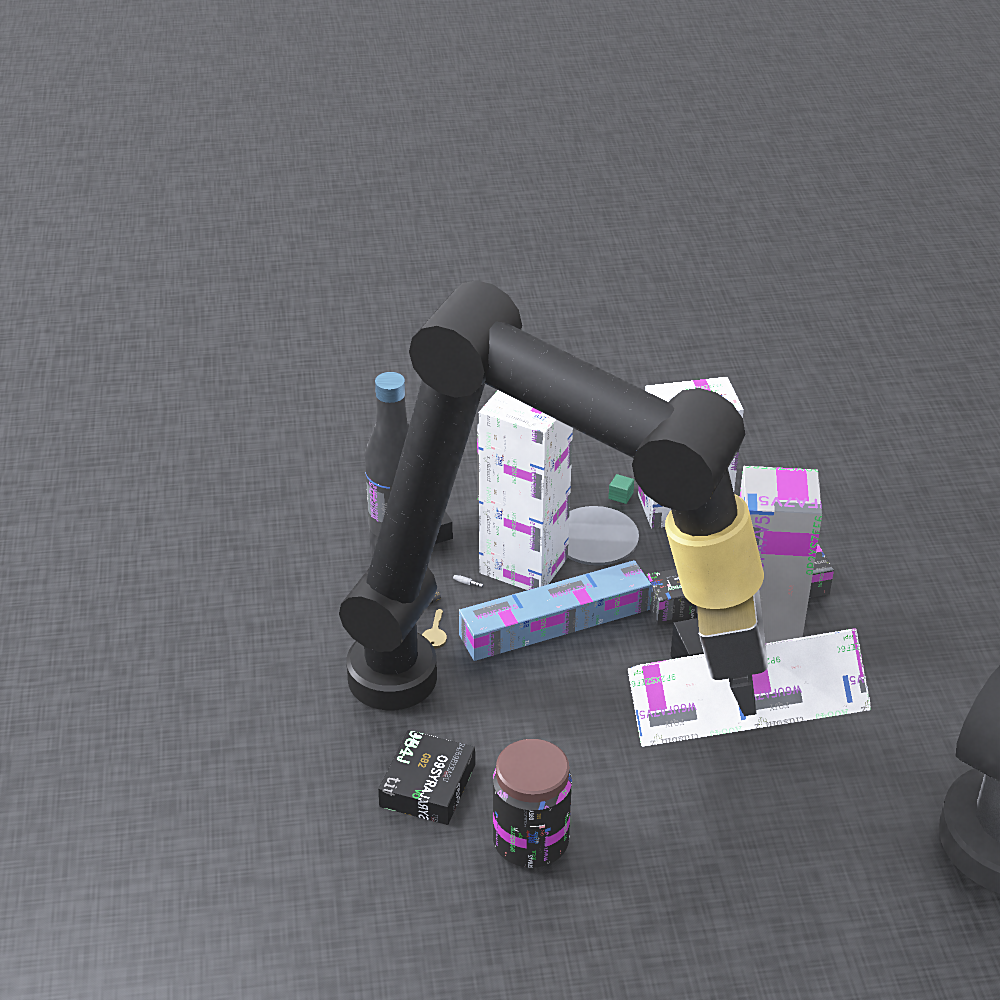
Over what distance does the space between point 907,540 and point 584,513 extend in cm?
36.0

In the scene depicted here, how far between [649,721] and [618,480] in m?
0.495

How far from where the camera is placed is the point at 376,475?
71.83 inches

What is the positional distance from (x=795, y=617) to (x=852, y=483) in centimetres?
32.6

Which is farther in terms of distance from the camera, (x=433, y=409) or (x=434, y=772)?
(x=434, y=772)

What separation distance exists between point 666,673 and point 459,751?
0.239m

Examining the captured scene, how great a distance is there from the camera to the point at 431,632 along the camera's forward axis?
182.0 cm

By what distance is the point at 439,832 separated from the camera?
1.623m

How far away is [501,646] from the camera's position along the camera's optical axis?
5.892 ft

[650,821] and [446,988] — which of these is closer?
[446,988]

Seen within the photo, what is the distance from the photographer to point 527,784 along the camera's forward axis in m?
1.530

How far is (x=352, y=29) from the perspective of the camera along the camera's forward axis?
9.622ft

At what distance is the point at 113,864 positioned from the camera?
1593mm

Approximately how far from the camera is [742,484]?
1710mm

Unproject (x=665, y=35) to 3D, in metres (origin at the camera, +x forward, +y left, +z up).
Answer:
(2.920, -0.277, 0.778)

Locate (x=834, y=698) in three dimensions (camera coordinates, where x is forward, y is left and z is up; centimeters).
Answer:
(150.8, -28.9, -17.2)

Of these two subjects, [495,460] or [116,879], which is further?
[495,460]
